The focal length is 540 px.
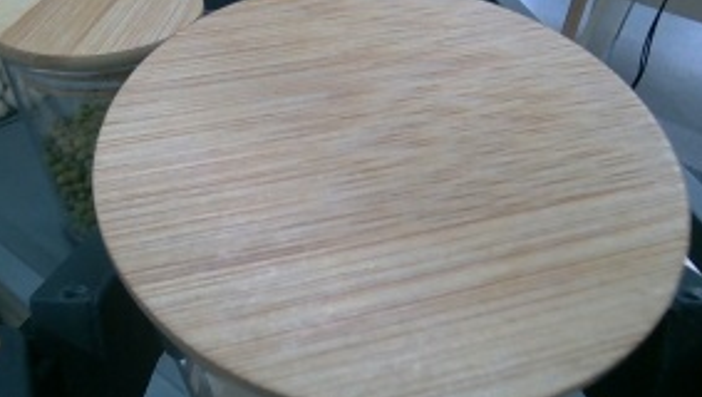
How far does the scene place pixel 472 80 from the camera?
0.081 meters

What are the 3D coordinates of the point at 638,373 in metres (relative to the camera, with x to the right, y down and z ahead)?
(0.039, 0.024, 0.076)

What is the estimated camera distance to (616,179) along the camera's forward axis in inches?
2.79

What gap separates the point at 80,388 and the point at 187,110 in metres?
0.040

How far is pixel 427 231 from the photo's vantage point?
0.063 m

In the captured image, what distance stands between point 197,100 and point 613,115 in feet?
0.191

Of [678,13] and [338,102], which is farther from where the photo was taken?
[678,13]

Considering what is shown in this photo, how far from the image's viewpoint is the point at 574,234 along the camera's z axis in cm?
6.5

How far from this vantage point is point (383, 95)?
77 mm

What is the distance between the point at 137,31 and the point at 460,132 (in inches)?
5.44

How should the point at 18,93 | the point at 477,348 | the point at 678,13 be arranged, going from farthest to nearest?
the point at 678,13 → the point at 18,93 → the point at 477,348

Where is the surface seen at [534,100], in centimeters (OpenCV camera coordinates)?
(2.6, -1.4, 7.9)

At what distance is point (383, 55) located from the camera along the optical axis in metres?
0.083

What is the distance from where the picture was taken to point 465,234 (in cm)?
6.4

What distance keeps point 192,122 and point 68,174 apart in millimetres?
149

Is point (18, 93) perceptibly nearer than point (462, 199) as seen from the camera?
No

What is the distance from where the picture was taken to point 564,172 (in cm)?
7.1

